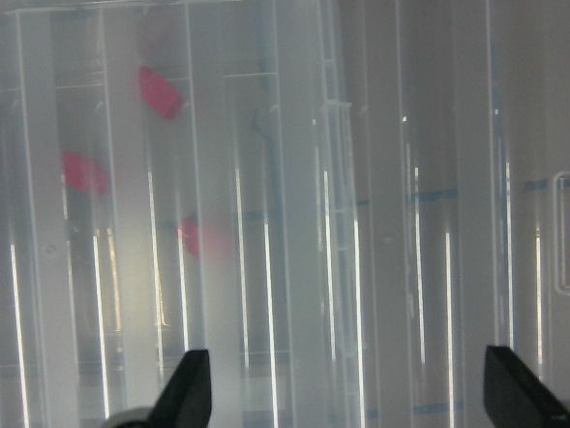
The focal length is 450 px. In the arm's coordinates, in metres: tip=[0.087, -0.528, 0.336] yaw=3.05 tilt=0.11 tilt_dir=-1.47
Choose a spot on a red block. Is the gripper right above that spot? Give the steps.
Red block: at (160, 94)
Spot straight below the gripper: (334, 280)
Offset right in the picture ~ -0.119 m
Offset up in the picture ~ 0.133 m
Picture right, in the arm's axes = (cos(yaw), sin(yaw)) = (cos(3.05), sin(3.05)) = (-0.996, 0.091)
Picture up, in the arm's axes = (-sin(yaw), cos(yaw)) = (-0.091, -0.996)
Move = offset right * picture right + offset up * picture up = -0.119 * (-0.996, 0.091) + 0.133 * (-0.091, -0.996) = (0.106, -0.143) m
New position = tip + move = (0.087, -0.528) + (0.106, -0.143) = (0.193, -0.671) m
Length of the move = sqrt(0.106**2 + (-0.143)**2) = 0.178 m
Lined up (within 0.02 m)? 0.178 >= 0.02, so no
